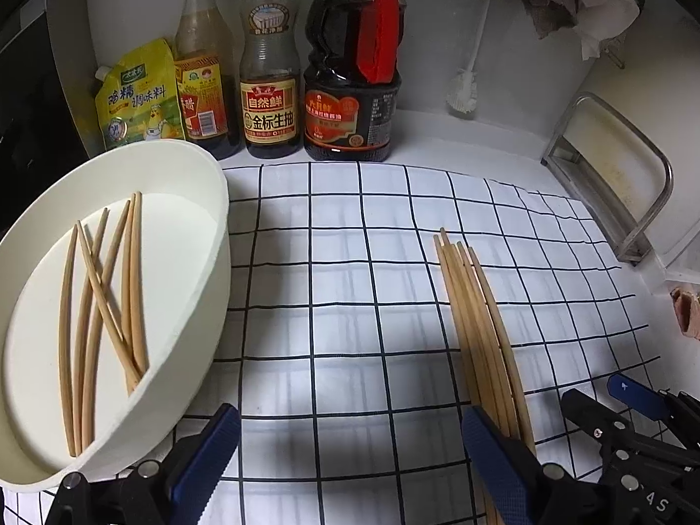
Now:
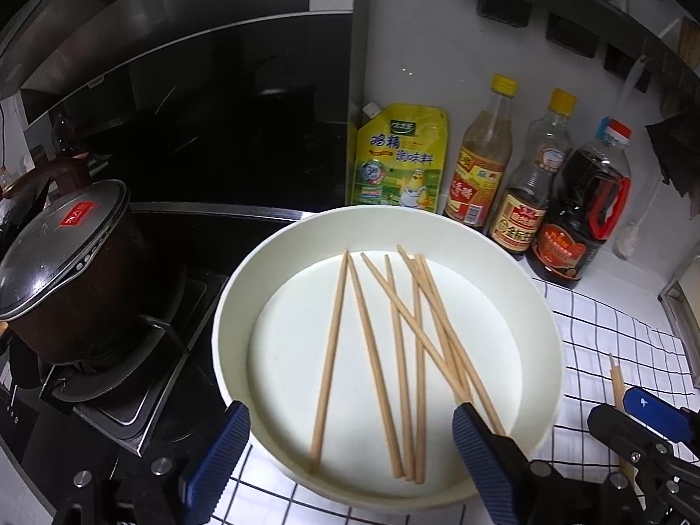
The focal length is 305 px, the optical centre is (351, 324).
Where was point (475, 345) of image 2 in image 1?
[166, 273]
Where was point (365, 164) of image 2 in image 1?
[108, 126]
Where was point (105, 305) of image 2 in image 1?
out of view
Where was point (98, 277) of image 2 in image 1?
out of view
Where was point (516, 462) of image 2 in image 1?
on the gripper
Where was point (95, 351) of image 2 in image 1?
out of view
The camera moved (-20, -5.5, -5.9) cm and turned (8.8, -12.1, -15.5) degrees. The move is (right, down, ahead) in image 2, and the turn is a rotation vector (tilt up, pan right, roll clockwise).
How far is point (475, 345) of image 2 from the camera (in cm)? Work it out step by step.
Match in image 1: (166, 273)
Lens distortion: too large to triangulate
Estimated depth ≈ 27.8 cm
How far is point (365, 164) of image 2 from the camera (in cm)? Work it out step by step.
Match in image 1: (108, 126)
Lens distortion: too large to triangulate
Estimated depth ≈ 38.7 cm
